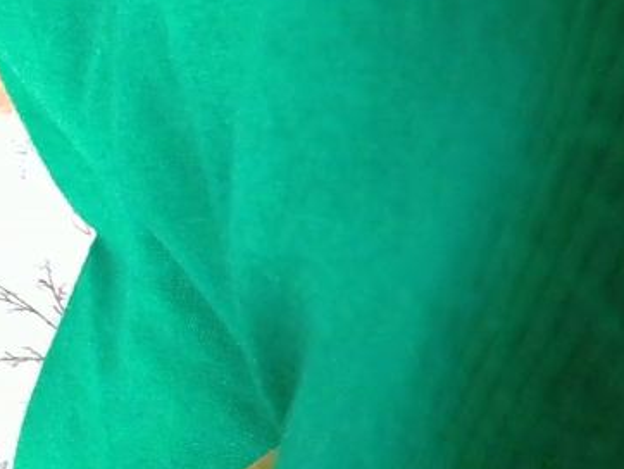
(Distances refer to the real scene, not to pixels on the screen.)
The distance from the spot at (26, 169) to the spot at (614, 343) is 204 mm.
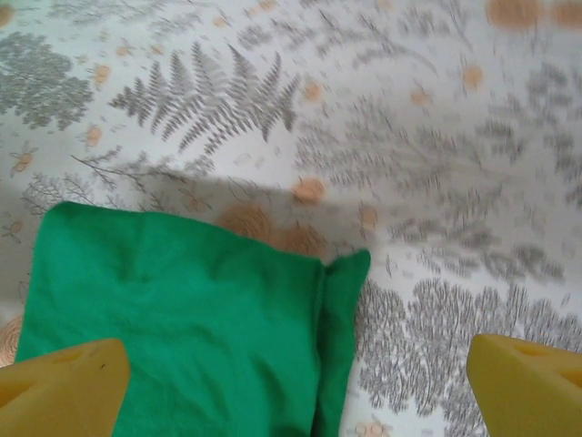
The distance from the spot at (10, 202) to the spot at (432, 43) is 353 mm.
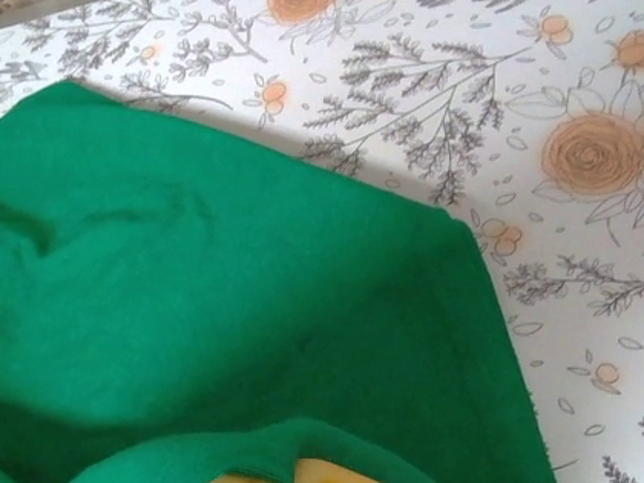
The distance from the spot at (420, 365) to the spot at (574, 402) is 57 mm.
